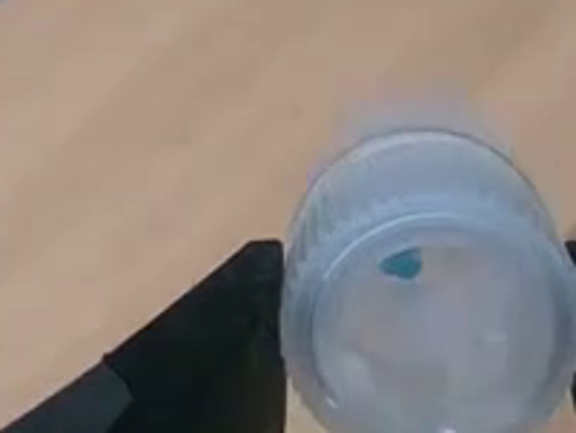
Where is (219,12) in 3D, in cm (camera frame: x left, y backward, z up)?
(2.3, -31.1, 6.9)

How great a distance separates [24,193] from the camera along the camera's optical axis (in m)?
0.296

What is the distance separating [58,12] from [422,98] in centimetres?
12.6

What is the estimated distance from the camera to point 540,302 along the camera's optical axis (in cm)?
8.9

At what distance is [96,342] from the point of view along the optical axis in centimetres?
28.2

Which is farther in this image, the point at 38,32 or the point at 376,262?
the point at 38,32

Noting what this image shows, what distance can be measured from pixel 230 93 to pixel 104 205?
0.176ft

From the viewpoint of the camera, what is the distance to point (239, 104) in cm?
30.1

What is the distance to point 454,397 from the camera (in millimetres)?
92

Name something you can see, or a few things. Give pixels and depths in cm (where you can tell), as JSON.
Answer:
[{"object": "pale clear medicine bottle", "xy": [428, 299]}, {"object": "shelf", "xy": [130, 141], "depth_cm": 29.9}]

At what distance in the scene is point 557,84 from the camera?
0.295 m

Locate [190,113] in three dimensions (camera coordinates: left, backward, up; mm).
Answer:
(31, -301, 34)

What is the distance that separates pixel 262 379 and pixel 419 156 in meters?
0.028

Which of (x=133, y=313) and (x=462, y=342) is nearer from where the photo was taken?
(x=462, y=342)

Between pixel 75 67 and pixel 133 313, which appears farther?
pixel 75 67

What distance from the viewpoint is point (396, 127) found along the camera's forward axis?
10.4 cm

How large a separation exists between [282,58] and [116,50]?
0.182 feet

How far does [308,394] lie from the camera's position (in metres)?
0.093
